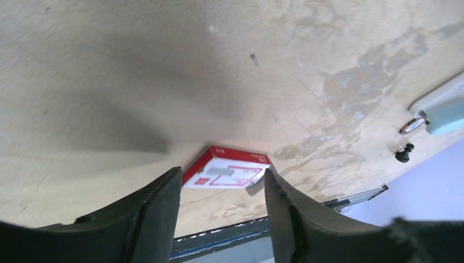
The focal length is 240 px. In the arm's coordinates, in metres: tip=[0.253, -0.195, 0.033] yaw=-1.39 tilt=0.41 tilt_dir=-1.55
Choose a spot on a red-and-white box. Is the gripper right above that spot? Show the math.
Red-and-white box: at (227, 168)
Going straight down, the gripper lands at: (211, 145)
Gap right in the picture: about 0.008 m
Gap up in the picture: about -0.023 m
Picture right, in the arm's axes = (cos(yaw), sin(yaw)) = (cos(-1.39), sin(-1.39)) = (0.180, -0.984)
Picture up, in the arm's axes = (-sin(yaw), cos(yaw)) = (0.984, 0.180)
Move = gap right * picture right + gap up * picture up = 0.008 * (0.180, -0.984) + (-0.023) * (0.984, 0.180) = (-0.021, -0.012) m
New position = tip + move = (0.253, -0.195) + (-0.021, -0.012) = (0.232, -0.207) m
Length of the move = sqrt((-0.021)^2 + (-0.012)^2) = 0.024 m
Lined up (within 0.02 m)? 0.024 >= 0.02, so no
